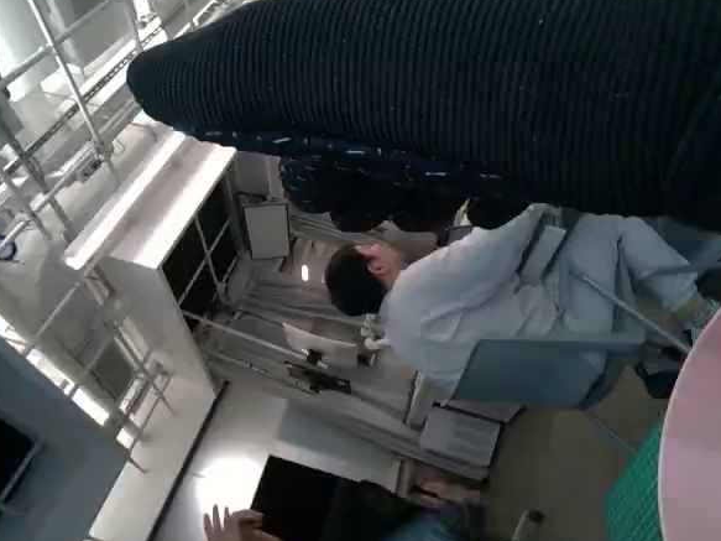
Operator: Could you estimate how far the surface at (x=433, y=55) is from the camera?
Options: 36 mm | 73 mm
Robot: 73 mm
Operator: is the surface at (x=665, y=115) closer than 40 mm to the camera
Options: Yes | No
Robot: No
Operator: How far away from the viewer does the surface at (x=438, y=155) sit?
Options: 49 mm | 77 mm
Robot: 77 mm
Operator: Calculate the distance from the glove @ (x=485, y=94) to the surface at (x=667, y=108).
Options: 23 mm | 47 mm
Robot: 23 mm
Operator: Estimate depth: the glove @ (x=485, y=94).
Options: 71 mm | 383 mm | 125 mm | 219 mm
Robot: 71 mm
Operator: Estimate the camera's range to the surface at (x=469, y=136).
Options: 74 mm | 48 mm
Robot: 74 mm
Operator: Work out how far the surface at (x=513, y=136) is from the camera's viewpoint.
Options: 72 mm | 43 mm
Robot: 72 mm
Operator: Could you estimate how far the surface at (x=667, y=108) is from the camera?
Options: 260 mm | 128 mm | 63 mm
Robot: 63 mm
